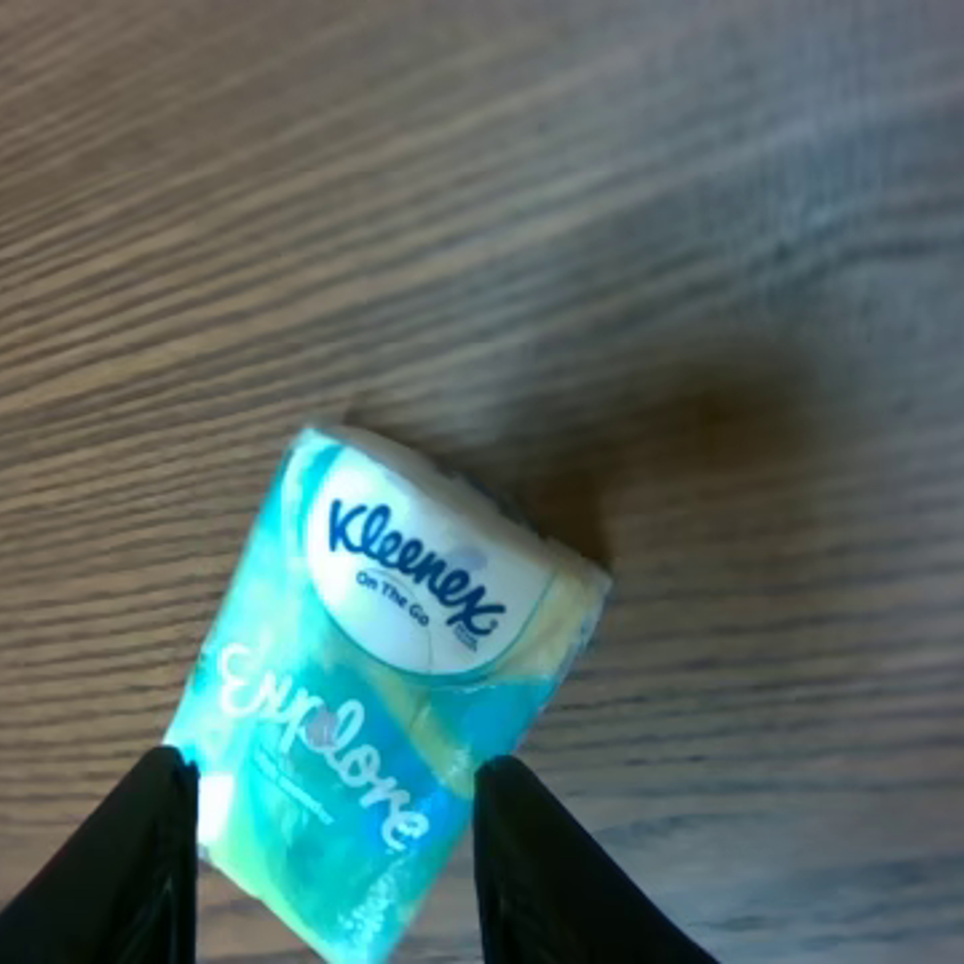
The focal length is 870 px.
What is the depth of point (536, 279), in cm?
14.3
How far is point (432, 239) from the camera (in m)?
0.15
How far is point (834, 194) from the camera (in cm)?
12.6
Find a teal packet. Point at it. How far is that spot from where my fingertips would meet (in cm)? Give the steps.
Where the fingertips would meet: pixel (357, 797), depth ≈ 9.5 cm
Teal packet: pixel (400, 633), depth ≈ 12.2 cm
Forward = object depth - fingertip depth = 12.2 - 9.5 = 2.7 cm
Right of the fingertips ≈ 0.6 cm
Down from the fingertips ≈ -1.3 cm
Distance = √(forward² + right² + down²) = √(2.7² + 0.6² + (-1.3)²) = 3.1 cm
